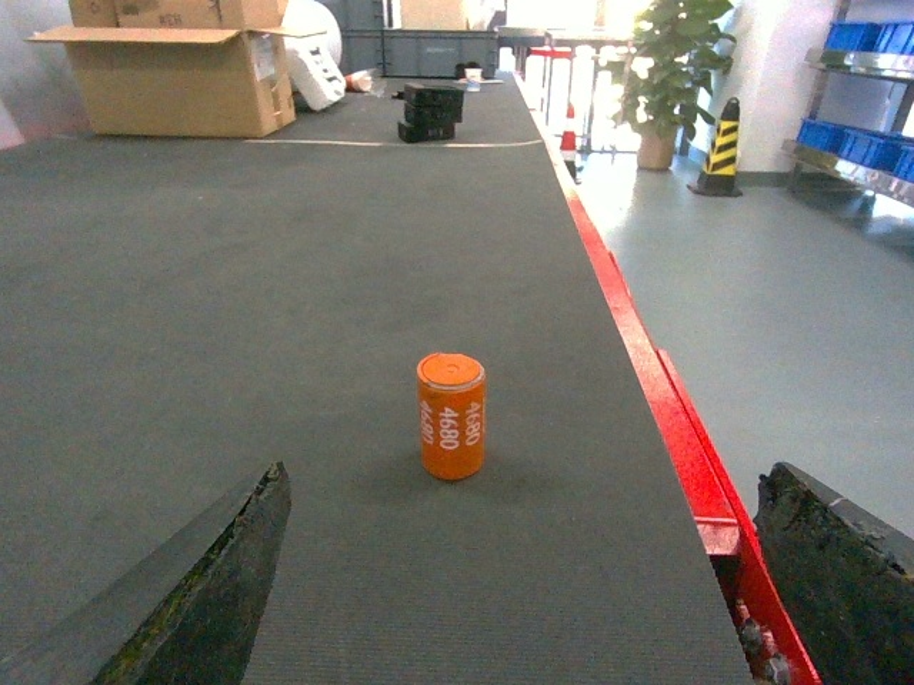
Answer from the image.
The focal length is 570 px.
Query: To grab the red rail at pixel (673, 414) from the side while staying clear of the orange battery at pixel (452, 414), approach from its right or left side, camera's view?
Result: Right
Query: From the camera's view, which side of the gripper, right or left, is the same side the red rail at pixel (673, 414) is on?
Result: Right
